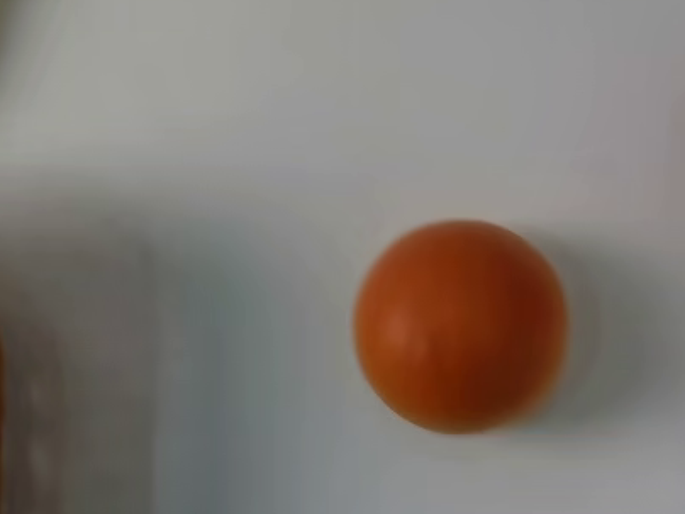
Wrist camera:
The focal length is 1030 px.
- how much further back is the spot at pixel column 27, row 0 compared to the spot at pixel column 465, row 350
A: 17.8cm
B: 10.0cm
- B
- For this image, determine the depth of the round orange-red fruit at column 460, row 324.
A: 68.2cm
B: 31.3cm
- B
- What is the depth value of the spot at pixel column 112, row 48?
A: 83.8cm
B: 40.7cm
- B
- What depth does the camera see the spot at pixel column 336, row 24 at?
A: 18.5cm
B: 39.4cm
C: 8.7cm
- B
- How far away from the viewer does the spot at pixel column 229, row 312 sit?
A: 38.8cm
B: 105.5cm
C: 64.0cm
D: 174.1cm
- A
